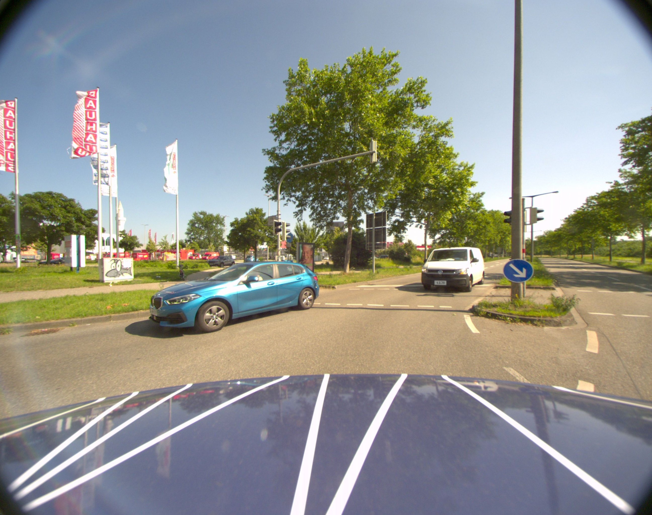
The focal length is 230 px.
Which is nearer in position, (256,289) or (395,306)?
(256,289)

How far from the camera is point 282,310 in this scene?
237 inches

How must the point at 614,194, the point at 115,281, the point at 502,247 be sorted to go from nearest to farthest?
the point at 115,281
the point at 614,194
the point at 502,247

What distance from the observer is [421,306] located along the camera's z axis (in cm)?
733

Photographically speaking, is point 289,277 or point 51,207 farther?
point 51,207

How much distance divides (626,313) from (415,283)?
26.4 ft

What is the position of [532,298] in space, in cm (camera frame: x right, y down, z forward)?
(773, 143, 864)

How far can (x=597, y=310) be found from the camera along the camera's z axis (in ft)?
22.3

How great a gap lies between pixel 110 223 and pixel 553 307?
85.5 feet

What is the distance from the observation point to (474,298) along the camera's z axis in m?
8.67

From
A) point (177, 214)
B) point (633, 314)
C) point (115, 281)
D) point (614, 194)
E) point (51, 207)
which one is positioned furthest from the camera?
point (614, 194)

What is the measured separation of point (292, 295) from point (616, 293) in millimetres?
13599

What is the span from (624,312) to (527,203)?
4.06 meters

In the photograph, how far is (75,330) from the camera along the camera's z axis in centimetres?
526

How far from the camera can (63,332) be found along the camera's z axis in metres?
5.16

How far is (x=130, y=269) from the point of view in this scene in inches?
477

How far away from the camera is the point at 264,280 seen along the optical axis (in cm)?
612

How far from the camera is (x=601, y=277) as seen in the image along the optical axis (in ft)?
53.9

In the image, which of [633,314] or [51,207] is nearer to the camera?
[633,314]

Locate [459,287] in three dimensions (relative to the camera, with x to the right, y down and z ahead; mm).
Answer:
(5486, 1126, 9521)

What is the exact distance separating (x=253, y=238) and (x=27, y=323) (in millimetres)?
21478

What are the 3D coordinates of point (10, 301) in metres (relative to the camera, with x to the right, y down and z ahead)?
(-11.30, 1.48, 8.16)

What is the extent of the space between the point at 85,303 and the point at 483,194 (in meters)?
44.5
